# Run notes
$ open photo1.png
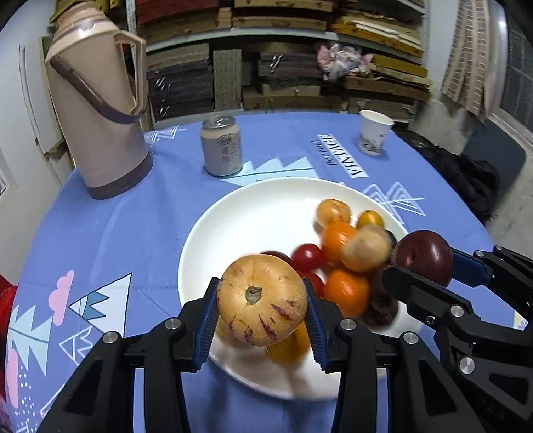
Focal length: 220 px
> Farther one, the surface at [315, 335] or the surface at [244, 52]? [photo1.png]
surface at [244, 52]
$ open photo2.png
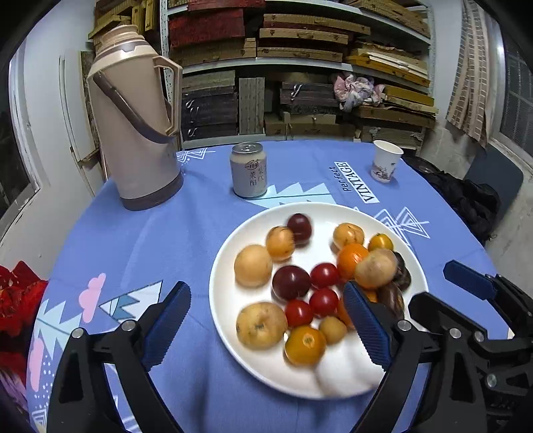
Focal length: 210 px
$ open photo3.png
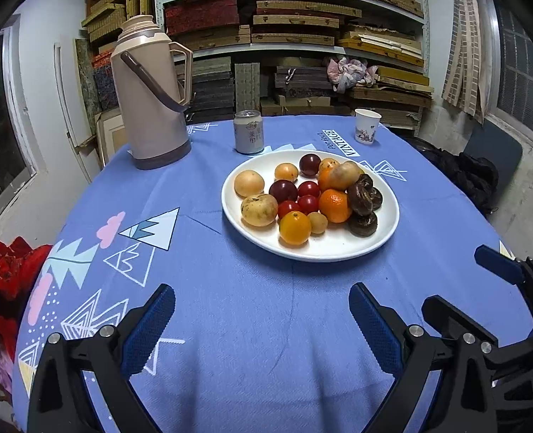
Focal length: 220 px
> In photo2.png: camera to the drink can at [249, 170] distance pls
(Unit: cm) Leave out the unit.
33.4
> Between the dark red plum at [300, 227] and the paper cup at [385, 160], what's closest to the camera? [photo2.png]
dark red plum
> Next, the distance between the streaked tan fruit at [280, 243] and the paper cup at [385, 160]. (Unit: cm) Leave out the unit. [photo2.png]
33.0
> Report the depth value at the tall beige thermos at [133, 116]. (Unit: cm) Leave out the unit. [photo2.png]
24.4
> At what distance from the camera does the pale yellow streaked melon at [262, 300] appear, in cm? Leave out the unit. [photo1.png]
9.0
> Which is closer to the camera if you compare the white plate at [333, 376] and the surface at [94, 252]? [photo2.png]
white plate at [333, 376]
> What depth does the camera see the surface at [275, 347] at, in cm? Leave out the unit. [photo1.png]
14.3
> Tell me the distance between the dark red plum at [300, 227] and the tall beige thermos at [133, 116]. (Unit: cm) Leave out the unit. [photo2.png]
31.3
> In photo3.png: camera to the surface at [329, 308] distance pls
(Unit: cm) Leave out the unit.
20.4
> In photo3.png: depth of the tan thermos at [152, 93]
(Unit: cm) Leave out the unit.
35.4
